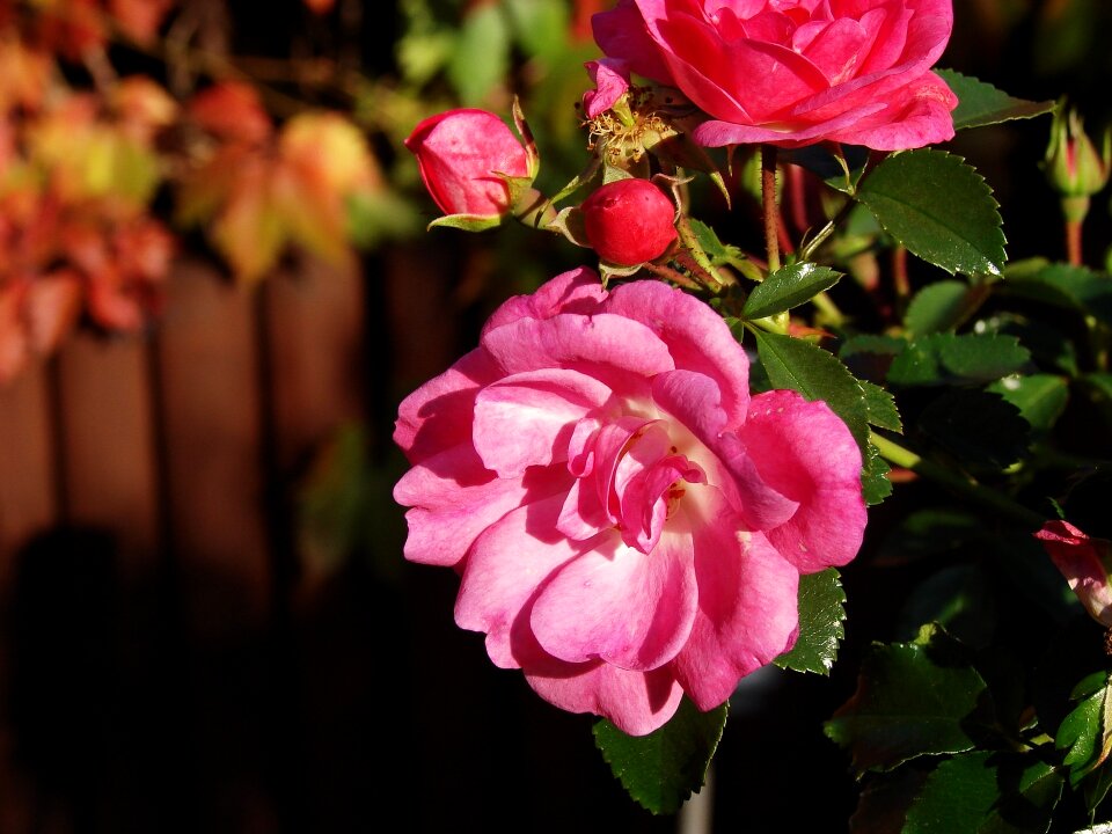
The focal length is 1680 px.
The physical width of the green stem at pixel column 958, row 483 comes out to 0.003m.
The physical width of the pink flower at pixel column 623, row 498 comes out to 0.064m.
The physical width of the serrated leaf at pixel column 912, row 704 comes out to 0.020m.
Looking through the camera, the pink petal at pixel column 734, row 609 is about 0.238m away.
The serrated leaf at pixel column 912, row 704 is at a depth of 0.269m.
Judging by eye, the pink flower at pixel column 623, row 498 is 0.247m from the camera.
